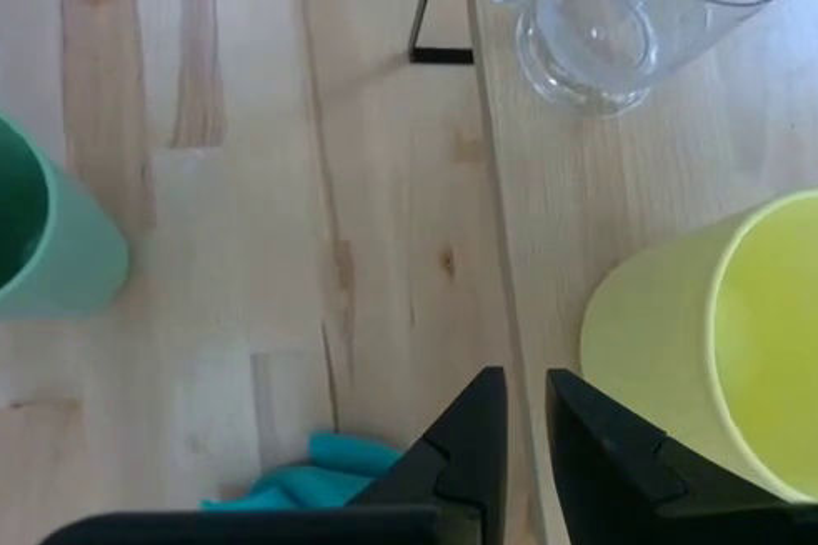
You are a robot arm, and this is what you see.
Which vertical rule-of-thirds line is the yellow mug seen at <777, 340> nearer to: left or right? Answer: Right
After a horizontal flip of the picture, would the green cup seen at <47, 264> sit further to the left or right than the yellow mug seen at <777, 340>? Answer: Right
